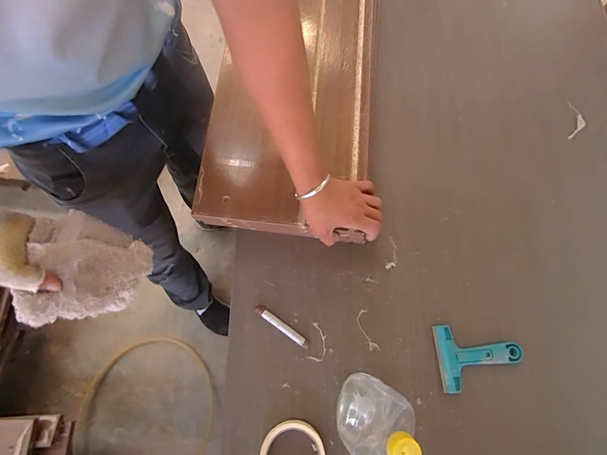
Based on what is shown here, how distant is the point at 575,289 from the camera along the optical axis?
56.0 cm

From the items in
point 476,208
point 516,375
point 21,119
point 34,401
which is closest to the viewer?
point 21,119

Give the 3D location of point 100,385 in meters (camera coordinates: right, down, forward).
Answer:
(-0.650, 0.507, 1.023)

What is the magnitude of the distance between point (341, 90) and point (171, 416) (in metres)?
1.07

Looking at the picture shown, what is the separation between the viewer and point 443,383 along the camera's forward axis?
51.0cm

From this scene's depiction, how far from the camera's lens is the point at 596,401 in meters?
0.51

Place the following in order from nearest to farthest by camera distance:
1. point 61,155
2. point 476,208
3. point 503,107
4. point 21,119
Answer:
point 21,119, point 61,155, point 476,208, point 503,107

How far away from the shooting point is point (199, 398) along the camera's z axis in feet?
3.38

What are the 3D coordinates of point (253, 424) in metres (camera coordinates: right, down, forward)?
(-0.074, 0.294, 0.475)

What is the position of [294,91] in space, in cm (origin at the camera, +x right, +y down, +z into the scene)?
(-1.1, -16.7, 39.1)

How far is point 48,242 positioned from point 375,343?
1.644ft

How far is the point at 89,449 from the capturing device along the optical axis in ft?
3.11

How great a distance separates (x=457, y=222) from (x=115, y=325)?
3.596 ft

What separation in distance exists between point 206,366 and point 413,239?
84.5 centimetres

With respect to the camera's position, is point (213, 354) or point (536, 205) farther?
point (213, 354)

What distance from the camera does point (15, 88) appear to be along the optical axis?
254mm

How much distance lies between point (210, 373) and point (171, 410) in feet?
0.51

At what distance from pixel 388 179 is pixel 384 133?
0.10 m

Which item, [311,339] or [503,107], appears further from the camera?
[503,107]

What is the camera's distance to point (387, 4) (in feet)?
2.46

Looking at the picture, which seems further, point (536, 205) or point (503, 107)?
point (503, 107)

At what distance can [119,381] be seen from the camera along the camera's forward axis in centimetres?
102.5

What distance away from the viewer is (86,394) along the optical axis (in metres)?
1.02
